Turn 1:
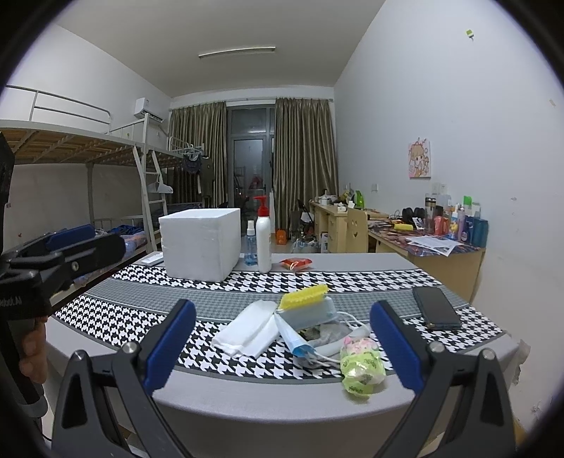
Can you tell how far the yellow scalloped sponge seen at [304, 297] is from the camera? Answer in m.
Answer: 0.282 m.
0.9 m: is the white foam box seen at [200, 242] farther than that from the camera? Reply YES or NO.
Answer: NO.
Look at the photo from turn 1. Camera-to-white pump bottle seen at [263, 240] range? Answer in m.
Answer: 0.549 m.
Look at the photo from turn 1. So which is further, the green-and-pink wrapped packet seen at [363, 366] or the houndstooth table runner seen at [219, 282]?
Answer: The houndstooth table runner.
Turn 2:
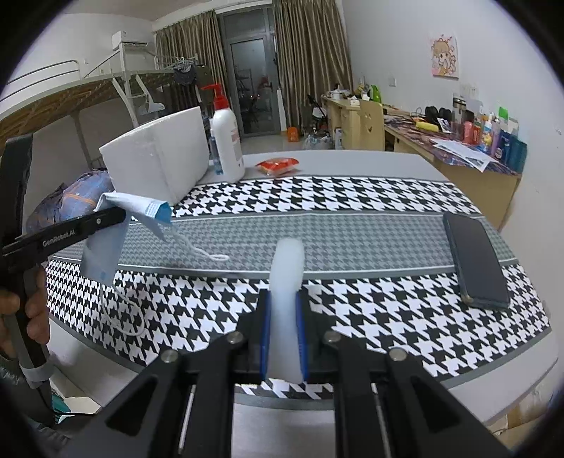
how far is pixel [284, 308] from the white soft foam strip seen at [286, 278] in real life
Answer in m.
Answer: 0.021 m.
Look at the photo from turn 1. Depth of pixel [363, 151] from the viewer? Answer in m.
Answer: 2.549 m.
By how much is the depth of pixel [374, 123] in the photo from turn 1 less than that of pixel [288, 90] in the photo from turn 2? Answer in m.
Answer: 0.898 m.
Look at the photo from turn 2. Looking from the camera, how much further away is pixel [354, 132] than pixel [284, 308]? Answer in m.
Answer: 1.451 m.
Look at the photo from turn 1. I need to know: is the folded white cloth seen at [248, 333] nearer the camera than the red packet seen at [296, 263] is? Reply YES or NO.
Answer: YES.
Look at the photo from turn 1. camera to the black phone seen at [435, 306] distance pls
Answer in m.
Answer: 0.334 m.
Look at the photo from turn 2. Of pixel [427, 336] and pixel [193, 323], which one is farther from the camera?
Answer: Pixel [193, 323].
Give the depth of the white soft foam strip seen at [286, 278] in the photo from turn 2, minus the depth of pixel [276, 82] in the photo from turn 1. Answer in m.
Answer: -3.275 m.
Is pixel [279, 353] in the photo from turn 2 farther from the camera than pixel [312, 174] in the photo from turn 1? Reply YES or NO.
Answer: NO.
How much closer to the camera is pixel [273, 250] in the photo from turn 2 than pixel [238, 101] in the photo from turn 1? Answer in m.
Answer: 3.346 m.
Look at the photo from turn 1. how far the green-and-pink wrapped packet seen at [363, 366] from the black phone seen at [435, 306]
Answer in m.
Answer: 0.253 m.
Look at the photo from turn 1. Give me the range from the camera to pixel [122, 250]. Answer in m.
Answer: 0.108 m.
